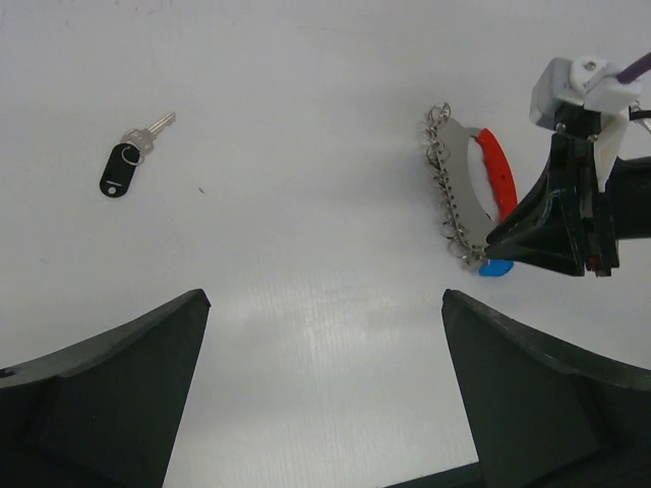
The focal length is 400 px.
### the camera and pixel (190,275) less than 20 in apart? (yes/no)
Yes

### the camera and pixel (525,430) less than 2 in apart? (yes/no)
No

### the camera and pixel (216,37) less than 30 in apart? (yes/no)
Yes

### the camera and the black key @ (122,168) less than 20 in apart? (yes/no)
Yes

